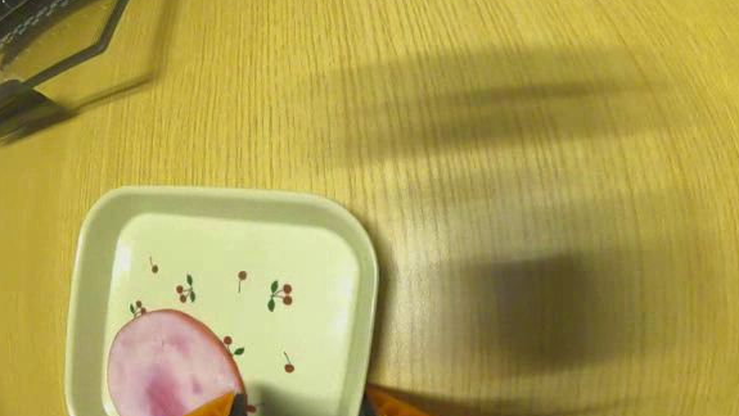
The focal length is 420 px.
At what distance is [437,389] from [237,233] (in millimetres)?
106

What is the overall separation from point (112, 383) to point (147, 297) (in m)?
0.05

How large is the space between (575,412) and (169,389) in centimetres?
16.5

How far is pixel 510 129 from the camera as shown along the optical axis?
6.13 inches

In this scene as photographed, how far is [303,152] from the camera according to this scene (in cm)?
17.3

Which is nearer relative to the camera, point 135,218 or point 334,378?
point 334,378

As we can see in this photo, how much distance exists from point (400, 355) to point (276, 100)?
136 mm

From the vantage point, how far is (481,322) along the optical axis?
141 millimetres

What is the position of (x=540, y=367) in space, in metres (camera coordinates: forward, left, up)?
(0.132, -0.066, -0.064)

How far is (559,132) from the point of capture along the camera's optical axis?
0.15m

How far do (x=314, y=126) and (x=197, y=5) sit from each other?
139mm

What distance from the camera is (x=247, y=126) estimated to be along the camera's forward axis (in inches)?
7.18

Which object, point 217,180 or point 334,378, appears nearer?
point 334,378

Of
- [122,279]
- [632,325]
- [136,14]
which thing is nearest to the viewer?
[632,325]

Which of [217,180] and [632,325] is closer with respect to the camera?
[632,325]

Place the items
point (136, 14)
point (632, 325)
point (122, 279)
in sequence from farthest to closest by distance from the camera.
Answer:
1. point (136, 14)
2. point (122, 279)
3. point (632, 325)

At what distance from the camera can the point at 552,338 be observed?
134mm

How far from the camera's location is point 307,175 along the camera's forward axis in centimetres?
17.0

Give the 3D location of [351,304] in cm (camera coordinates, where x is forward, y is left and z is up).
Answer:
(14.6, 0.6, -4.0)

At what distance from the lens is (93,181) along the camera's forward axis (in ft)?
0.65

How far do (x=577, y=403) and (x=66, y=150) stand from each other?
1.036 feet

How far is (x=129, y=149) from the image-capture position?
19.6cm

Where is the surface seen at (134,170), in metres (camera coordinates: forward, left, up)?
(0.192, 0.123, 0.025)
